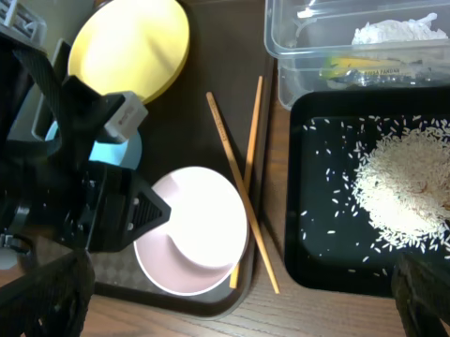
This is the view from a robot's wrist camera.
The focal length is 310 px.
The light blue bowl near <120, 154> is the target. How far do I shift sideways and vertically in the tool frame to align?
To line the gripper up with the light blue bowl near <120, 154> in its own frame, it should move 5.4 inches left and 2.4 inches down.
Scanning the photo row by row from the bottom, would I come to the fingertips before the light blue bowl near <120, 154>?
Yes.
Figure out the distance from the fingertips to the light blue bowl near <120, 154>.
11.5 inches, roughly.
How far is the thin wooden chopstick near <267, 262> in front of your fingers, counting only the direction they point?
About 6.5 inches, forward only.
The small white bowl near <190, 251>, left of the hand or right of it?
I'd say left.
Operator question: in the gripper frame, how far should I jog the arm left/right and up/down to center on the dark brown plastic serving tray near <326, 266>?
The in-plane displacement from the gripper axis to the dark brown plastic serving tray near <326, 266> amounts to 3.3 inches right and 5.5 inches down.
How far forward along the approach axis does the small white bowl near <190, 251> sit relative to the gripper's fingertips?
It's 7.4 inches.
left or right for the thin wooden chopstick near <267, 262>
It's right for the thin wooden chopstick near <267, 262>.
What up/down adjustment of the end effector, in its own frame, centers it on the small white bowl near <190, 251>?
The up/down offset of the small white bowl near <190, 251> from the tool axis, in the end effector's frame, is 5.8 inches down.
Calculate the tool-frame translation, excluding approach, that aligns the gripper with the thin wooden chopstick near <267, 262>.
To center the thin wooden chopstick near <267, 262> on the tool axis, the gripper moves 1.1 inches right and 5.6 inches down.
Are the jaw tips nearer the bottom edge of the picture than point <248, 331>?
No.
